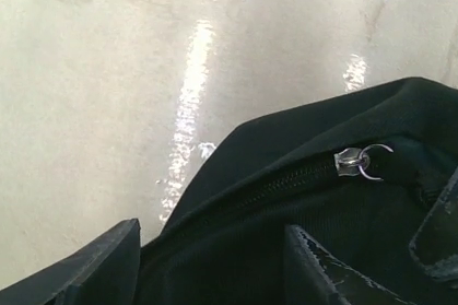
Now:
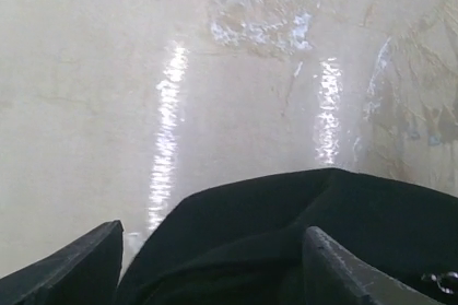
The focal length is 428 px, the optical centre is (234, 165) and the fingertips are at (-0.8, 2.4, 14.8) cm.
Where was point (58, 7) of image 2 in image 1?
out of view
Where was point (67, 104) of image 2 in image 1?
[148, 6]
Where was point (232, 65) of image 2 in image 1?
out of view
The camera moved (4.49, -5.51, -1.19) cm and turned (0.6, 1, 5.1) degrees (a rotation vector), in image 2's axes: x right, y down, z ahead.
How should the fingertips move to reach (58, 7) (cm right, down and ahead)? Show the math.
In image 1: out of view, so can't triangulate
Estimated depth ~ 30.5 cm
Right of the camera ~ -12.7 cm
Down from the camera ~ -11.4 cm
Offset = (right, down, depth) - fingertips = (-12.7, -11.4, 30.5) - (-0.8, 2.4, 14.8) = (-11.9, -13.8, 15.7) cm
Between the fingers? no
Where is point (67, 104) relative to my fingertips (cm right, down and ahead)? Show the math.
In image 1: (148, 6)
Lens distortion: small
With the camera's turn undone = (148, 6) rotated by (-0.6, -1, -5.1) degrees = (127, 19)
Parallax in y = 19 - 104 = -85 px
Pixels from centre = 19 - 165 = -146 px
Depth = (focal length * move down - pixels from centre * move ahead) / parallax = (428 * (-5.51) - (-146) * (-1.19)) / (-85) = (-2358.28 - 173.74) / (-85) = -2532.02 / (-85) = 29.8 cm
Right of the camera = (x - centre x) * depth / focal length = (67 - 234) * 29.8 / 428 = -11.6 cm
Down from the camera = (y - centre y) * depth / focal length = (104 - 165) * 29.8 / 428 = -4.2 cm
Offset = (right, down, depth) - fingertips = (-11.6, -4.2, 29.8) - (-0.8, 2.4, 14.8) = (-10.8, -6.6, 15.0) cm
Between the fingers? no
